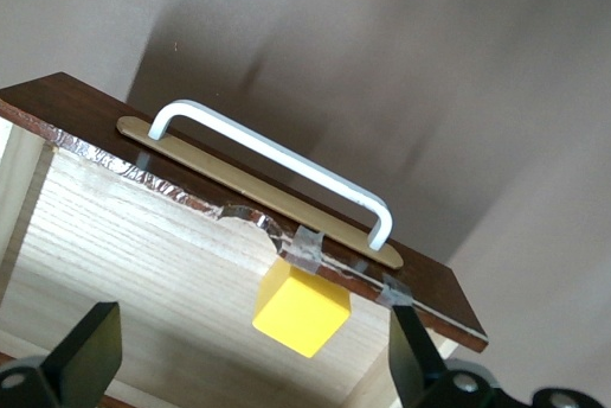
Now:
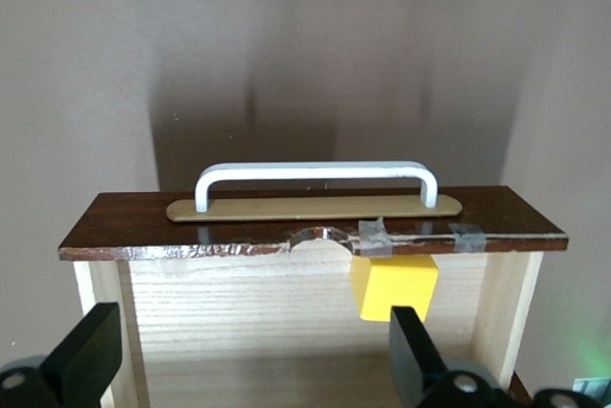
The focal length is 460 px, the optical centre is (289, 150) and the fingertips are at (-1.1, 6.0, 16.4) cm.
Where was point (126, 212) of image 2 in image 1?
[77, 101]
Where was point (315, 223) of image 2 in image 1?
[257, 206]
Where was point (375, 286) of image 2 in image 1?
[282, 299]
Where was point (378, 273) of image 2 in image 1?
[291, 286]
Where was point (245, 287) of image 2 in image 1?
[156, 239]
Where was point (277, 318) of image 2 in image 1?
[171, 286]
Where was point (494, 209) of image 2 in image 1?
[431, 282]
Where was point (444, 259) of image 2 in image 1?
[360, 307]
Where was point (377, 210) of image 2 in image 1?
[322, 225]
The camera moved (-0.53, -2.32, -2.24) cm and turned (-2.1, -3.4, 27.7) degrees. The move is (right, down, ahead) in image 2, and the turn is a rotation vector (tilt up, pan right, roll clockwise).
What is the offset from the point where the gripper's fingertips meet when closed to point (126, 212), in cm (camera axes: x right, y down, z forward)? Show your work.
In image 1: (77, 101)
Lens distortion: small
With the camera's turn undone = (77, 101) rotated by (2.1, 3.4, -27.7) degrees = (106, 181)
Disparity in y = 181 - 212 = -31 px
Pixels from centre = 181 - 150 = 31 px
Depth = (focal length * move down - pixels from centre * move ahead) / disparity = (460 * (-2.32) - 31 * (-2.24)) / (-31) = (-1067.2 - (-69.44)) / (-31) = -997.76 / (-31) = 32.2 cm
Right of the camera = (x - centre x) * depth / focal length = (126 - 289) * 32.2 / 460 = -11.4 cm
Down from the camera = (y - centre y) * depth / focal length = (212 - 150) * 32.2 / 460 = 4.3 cm
From the fingertips = (right, down, depth) - fingertips = (-11.4, 4.3, 32.2) - (-1.1, 6.0, 16.4) = (-10.3, -1.7, 15.8) cm
Would closing now pinch that exact spot? no
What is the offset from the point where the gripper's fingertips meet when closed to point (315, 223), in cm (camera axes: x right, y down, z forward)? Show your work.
In image 1: (257, 206)
Lens distortion: small
With the camera's turn undone = (257, 206) rotated by (2.1, 3.4, -27.7) degrees = (309, 192)
Disparity in y = 192 - 223 = -31 px
Pixels from centre = 192 - 150 = 42 px
Depth = (focal length * move down - pixels from centre * move ahead) / disparity = (460 * (-2.32) - 42 * (-2.24)) / (-31) = (-1067.2 - (-94.08)) / (-31) = -973.12 / (-31) = 31.4 cm
Right of the camera = (x - centre x) * depth / focal length = (315 - 289) * 31.4 / 460 = 1.8 cm
Down from the camera = (y - centre y) * depth / focal length = (223 - 150) * 31.4 / 460 = 5.0 cm
From the fingertips = (right, down, depth) - fingertips = (1.8, 5.0, 31.4) - (-1.1, 6.0, 16.4) = (2.9, -1.0, 15.0) cm
Would closing now pinch that exact spot? no
